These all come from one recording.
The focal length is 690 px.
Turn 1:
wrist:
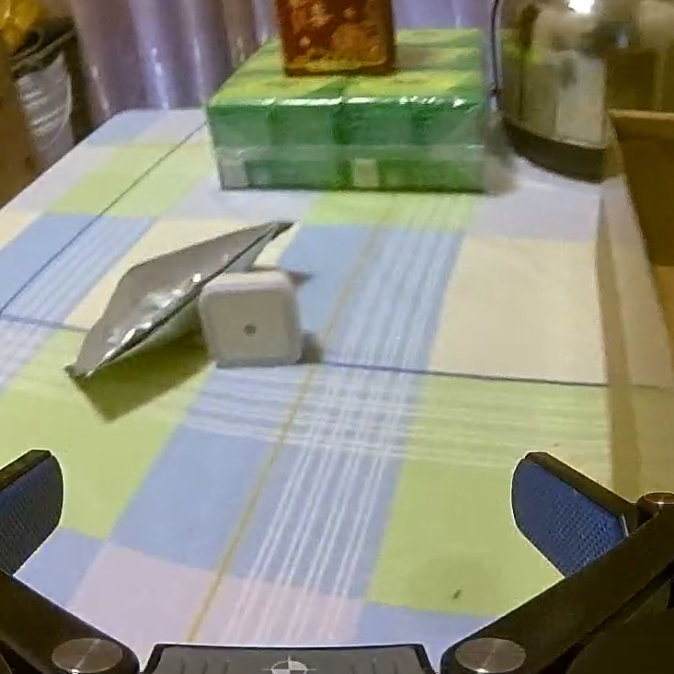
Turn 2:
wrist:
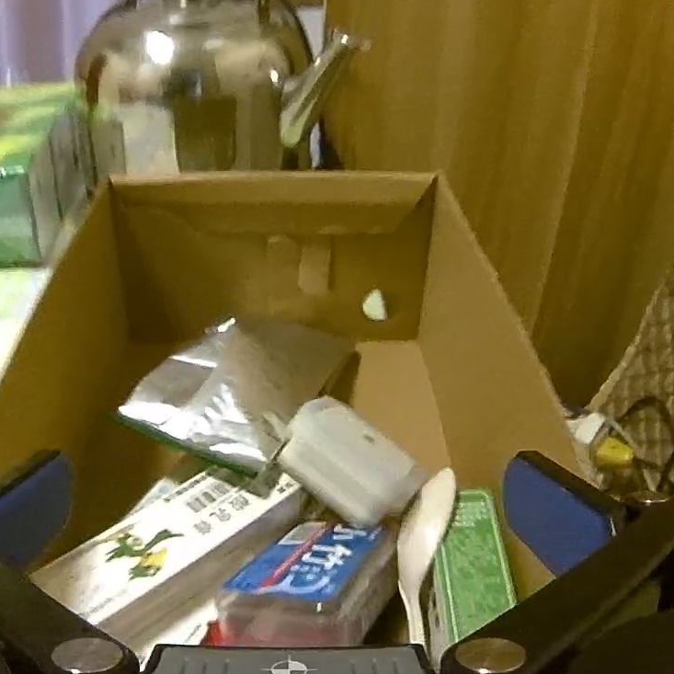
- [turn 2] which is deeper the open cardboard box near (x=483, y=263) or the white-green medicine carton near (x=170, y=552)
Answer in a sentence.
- My answer is the open cardboard box.
